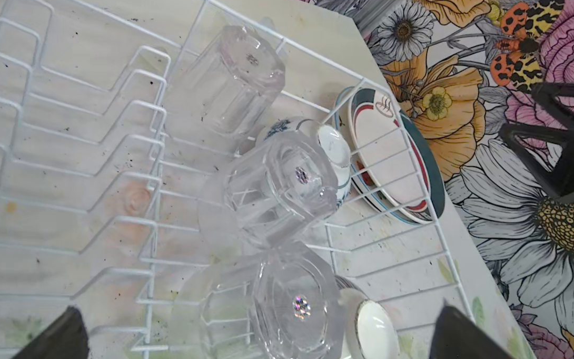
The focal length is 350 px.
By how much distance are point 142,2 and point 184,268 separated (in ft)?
0.923

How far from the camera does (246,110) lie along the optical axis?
0.949ft

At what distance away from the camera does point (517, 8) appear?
629mm

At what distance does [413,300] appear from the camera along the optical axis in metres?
0.483

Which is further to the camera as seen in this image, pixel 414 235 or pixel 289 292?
pixel 414 235

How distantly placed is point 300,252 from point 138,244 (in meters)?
0.134

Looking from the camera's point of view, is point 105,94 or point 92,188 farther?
point 105,94

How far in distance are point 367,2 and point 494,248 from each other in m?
0.534

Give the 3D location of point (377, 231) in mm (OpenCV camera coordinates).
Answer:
(118, 61, 492)

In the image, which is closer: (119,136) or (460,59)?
(119,136)

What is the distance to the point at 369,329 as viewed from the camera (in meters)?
0.288

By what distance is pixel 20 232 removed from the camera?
0.230m

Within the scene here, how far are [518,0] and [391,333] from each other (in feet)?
2.029

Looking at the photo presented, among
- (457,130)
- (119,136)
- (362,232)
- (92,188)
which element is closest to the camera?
(92,188)

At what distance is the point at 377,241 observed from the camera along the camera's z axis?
0.475m

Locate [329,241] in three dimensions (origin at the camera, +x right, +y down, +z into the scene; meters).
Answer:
(0.046, 0.062, 0.417)

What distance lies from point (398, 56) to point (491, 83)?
0.194 metres

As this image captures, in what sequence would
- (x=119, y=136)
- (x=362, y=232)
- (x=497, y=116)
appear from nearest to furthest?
(x=119, y=136), (x=362, y=232), (x=497, y=116)

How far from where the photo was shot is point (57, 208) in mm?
245

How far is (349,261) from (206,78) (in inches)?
10.35

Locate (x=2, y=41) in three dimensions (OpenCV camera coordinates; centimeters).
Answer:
(-23.4, -10.6, 26.4)

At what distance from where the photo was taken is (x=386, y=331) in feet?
0.975

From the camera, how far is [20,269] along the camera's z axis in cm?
22.4
